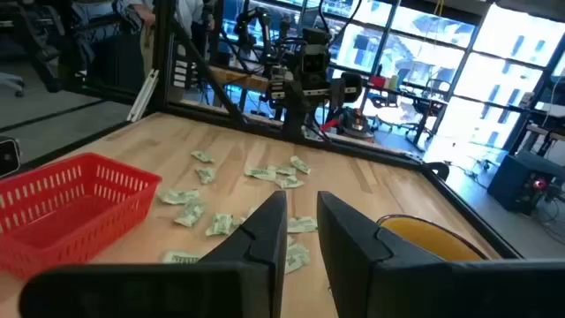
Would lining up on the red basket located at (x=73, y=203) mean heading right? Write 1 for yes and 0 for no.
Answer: 0
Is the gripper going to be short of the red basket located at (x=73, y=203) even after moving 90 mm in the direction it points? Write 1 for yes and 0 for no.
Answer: 1
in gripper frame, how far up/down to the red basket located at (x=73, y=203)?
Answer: down: 119 mm
